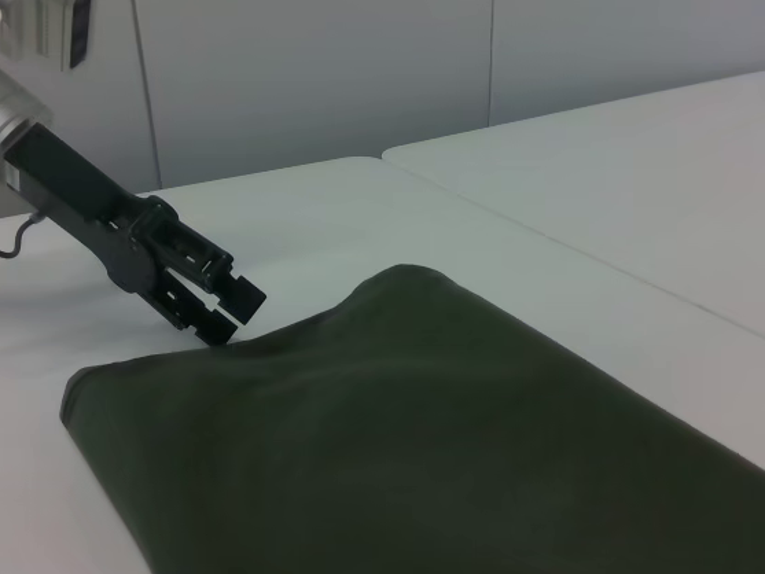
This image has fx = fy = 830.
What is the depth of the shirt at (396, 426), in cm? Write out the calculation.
Physical size ≈ 30.6 cm
Edge pixels: (65, 426), (690, 426)
Size in pixels = 690 - 65 = 625 px
Depth = focal length · physical size / size in pixels = 830 · 30.6 / 625 = 40.6 cm
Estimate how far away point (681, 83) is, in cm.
107.8
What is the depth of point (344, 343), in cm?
48.0
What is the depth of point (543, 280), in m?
0.560
